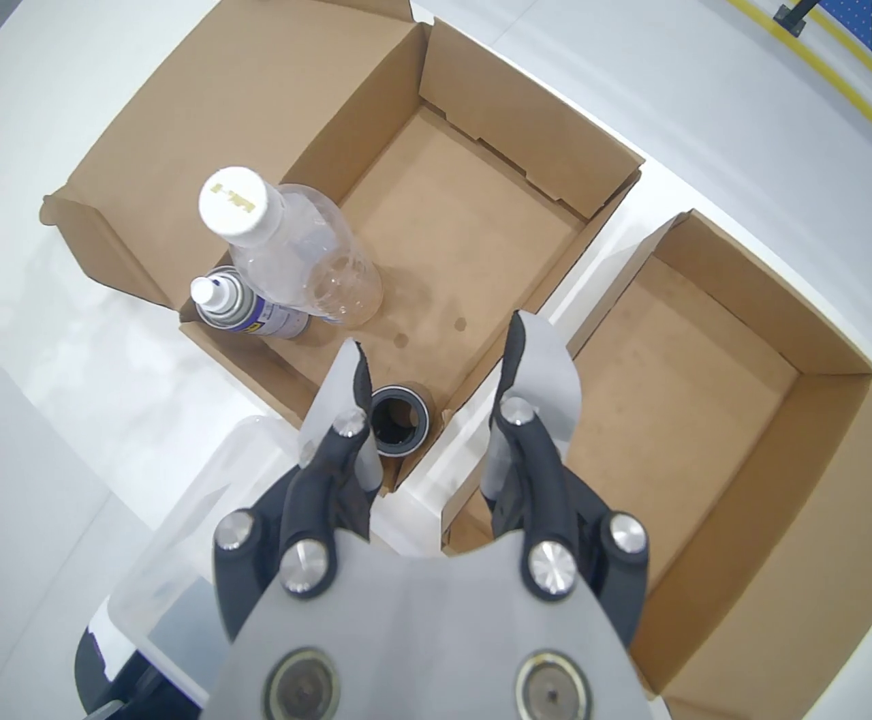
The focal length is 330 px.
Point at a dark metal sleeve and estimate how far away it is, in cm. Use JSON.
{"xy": [400, 422], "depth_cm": 28.0}
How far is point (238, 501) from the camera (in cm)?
30.3
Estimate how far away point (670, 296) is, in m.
0.297
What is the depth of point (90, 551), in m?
0.983
